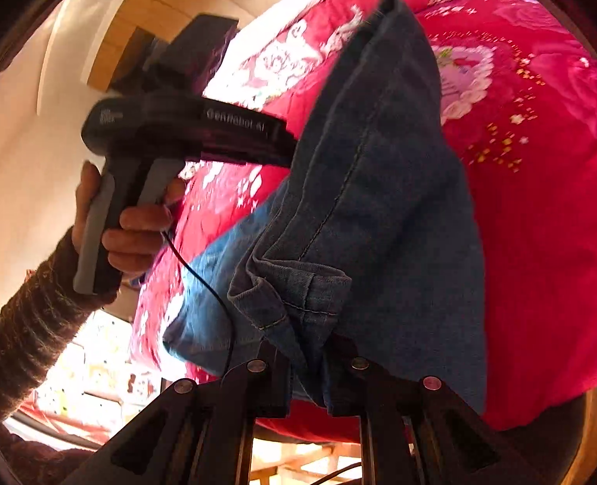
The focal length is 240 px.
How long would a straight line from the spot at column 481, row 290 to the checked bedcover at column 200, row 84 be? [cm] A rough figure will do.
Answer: Checked bedcover not found.
Depth to the spot at column 426, row 391, please. [cm] A rough figure will do.
Answer: 6
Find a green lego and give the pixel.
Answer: Green lego not found.
From where this photo was taken, how far away is the spot at column 133, row 400? [cm] A rough figure will do.
Answer: 121
